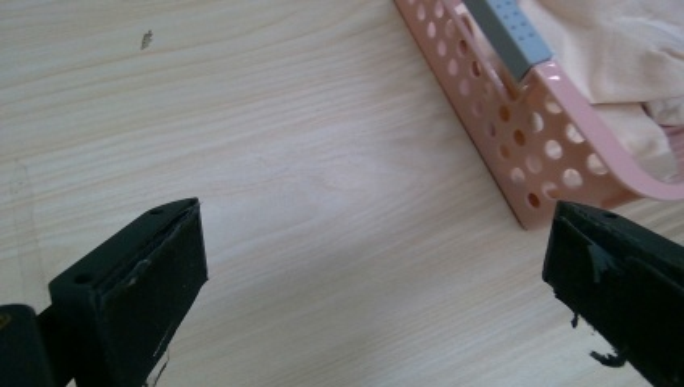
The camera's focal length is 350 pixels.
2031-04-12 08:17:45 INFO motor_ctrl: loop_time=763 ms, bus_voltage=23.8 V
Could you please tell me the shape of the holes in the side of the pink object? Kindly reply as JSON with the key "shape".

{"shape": "round"}

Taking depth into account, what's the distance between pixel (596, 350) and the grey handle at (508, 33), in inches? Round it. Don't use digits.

six inches

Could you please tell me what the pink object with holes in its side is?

A plastic basket

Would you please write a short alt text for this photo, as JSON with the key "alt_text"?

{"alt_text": "A pink basket holding pale fabric on a light wood-grain surface, with two black gripper fingers in the foreground."}

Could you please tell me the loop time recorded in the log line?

763 ms

